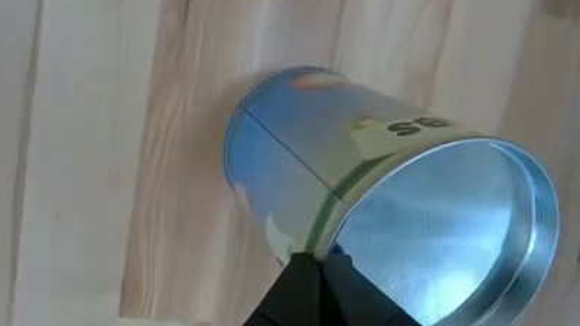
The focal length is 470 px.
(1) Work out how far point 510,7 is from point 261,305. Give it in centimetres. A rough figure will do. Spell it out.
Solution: Twenty-two centimetres.
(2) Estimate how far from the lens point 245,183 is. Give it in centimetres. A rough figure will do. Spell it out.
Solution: Seventeen centimetres.
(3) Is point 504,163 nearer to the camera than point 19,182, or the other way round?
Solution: Point 504,163.
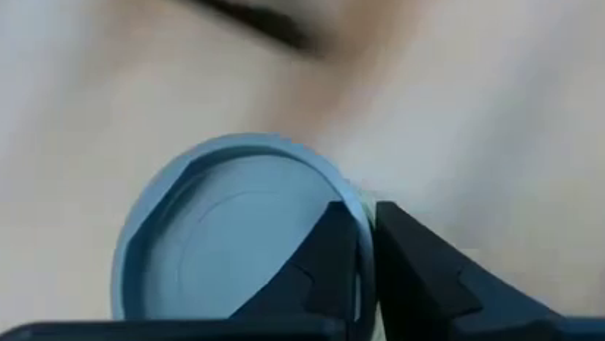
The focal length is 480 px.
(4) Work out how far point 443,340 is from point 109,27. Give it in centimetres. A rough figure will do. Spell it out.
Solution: Twenty-one centimetres.
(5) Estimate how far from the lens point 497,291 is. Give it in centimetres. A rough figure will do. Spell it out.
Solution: Six centimetres.
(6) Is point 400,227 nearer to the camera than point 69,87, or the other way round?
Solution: Point 400,227.
